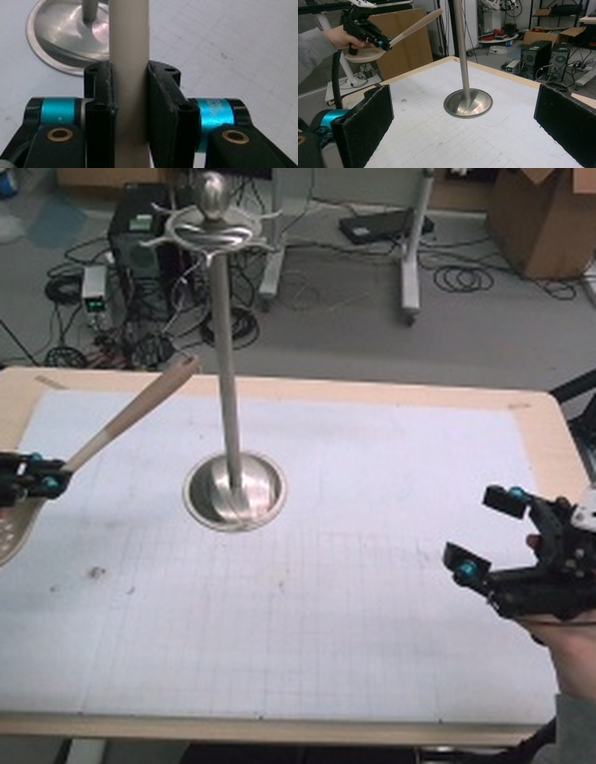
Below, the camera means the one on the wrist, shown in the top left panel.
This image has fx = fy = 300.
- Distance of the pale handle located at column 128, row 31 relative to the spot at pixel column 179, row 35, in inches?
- I'd say 12.0 inches.
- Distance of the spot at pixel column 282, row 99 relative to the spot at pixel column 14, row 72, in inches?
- I'd say 11.6 inches.
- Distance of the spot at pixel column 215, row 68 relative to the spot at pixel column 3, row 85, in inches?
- I'd say 9.4 inches.
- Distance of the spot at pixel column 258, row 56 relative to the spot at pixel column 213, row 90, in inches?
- I'd say 3.3 inches.
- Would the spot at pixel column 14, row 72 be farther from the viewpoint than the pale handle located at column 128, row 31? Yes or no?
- yes
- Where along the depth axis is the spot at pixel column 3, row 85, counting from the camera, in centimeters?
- That's 29.8 centimeters.
